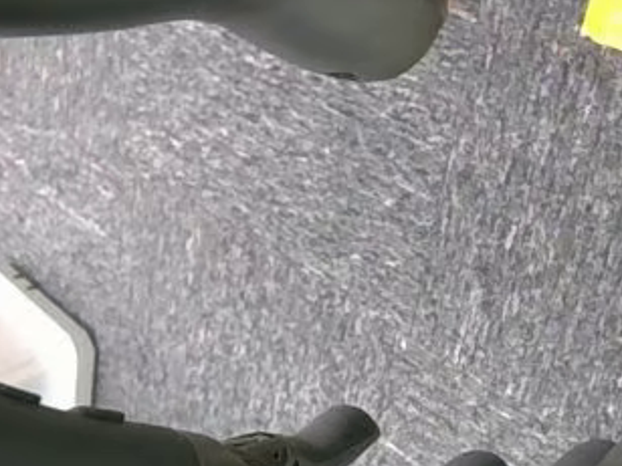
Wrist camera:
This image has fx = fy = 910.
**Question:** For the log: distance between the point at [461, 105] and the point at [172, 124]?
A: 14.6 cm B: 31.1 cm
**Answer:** B

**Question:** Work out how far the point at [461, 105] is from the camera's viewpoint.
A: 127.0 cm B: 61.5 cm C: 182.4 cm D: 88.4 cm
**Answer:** B

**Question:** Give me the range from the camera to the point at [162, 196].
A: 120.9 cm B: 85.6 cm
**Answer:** B

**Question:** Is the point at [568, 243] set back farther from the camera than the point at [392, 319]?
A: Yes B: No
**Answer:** B

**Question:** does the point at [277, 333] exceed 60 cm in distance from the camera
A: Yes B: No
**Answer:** A

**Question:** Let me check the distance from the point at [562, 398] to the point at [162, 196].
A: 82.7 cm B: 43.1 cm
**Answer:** B

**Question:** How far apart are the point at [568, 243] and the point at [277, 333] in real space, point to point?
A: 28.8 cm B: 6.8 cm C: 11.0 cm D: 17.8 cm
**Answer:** A

